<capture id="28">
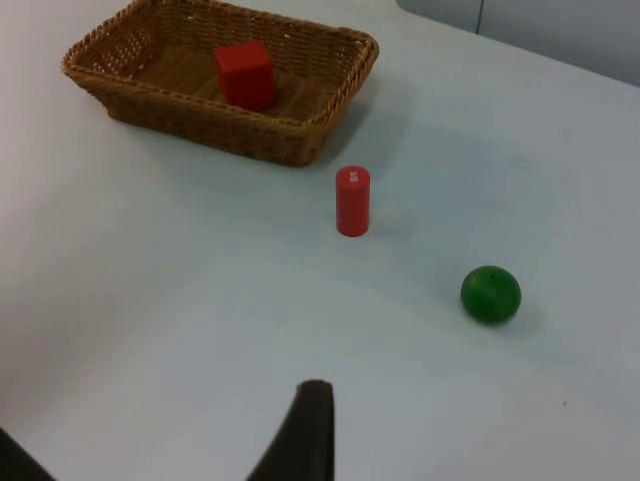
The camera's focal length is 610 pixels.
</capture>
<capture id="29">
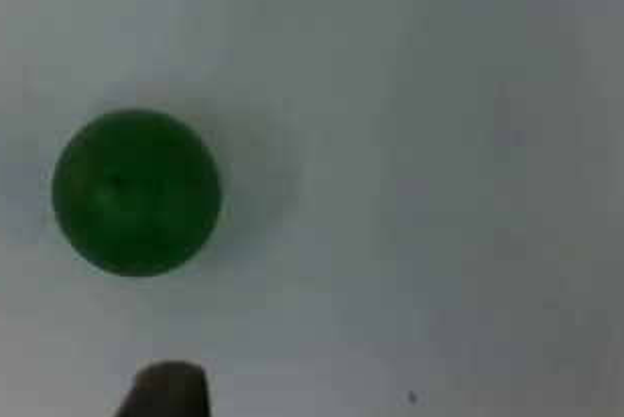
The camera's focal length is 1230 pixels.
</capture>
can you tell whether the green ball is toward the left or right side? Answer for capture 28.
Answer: right
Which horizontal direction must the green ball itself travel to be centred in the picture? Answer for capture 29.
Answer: right
